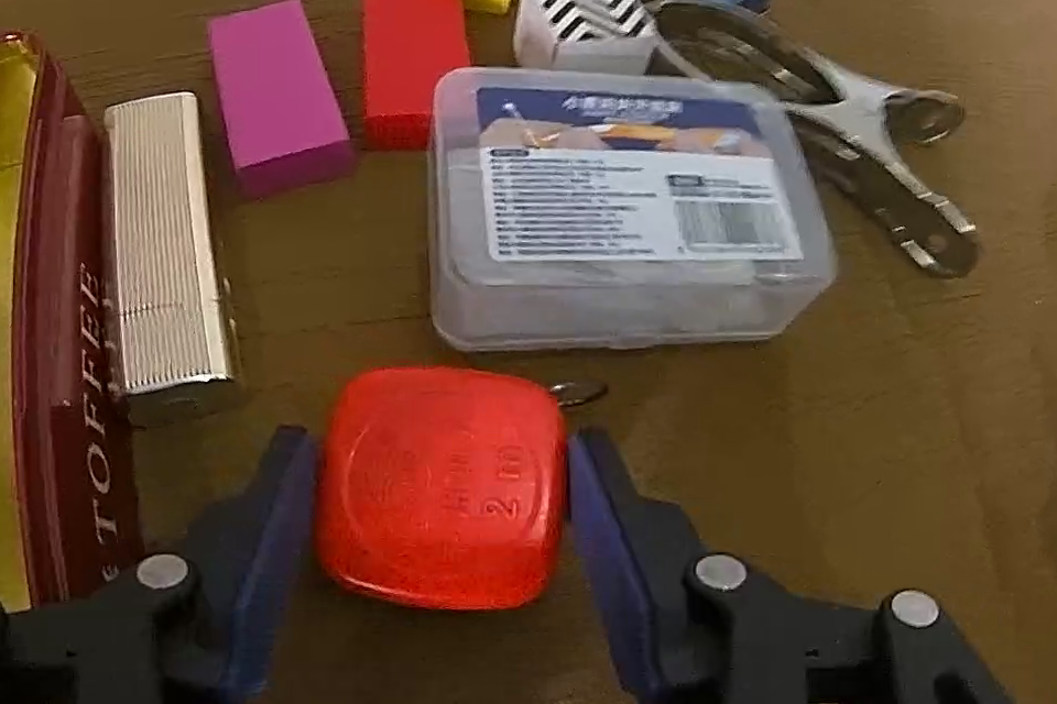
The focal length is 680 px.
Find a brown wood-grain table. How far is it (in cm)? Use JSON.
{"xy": [836, 545], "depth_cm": 13.0}
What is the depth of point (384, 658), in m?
0.124
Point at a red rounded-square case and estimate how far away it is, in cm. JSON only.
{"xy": [439, 485], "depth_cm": 11.7}
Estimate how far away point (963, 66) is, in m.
0.220
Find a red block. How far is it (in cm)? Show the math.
Location: (412, 56)
Endpoints: (363, 63), (472, 61)
Size in pixels = sqrt((472 - 363)**2 + (63 - 61)**2) = 109 px
Physical size ~ 3.0 cm
Distance = focal length * physical size / size in pixels = 680 * 3.0 / 109 = 18.7 cm
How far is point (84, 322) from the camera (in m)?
0.127
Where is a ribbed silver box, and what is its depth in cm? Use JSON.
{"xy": [171, 250], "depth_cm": 14.2}
